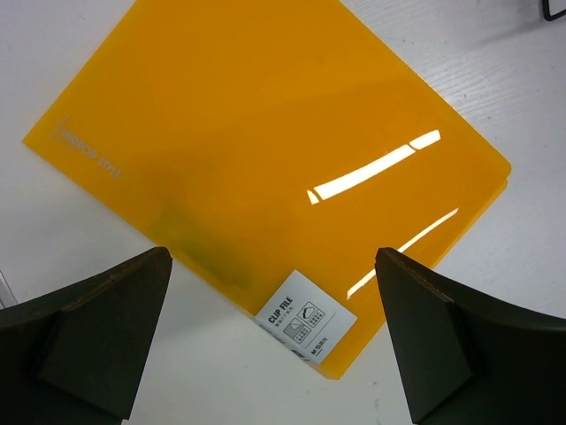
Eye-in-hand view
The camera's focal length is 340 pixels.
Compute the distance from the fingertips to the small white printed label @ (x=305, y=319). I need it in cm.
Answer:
16.3cm
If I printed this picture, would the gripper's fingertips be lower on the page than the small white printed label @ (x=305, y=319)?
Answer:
no
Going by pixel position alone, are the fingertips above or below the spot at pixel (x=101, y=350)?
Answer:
above
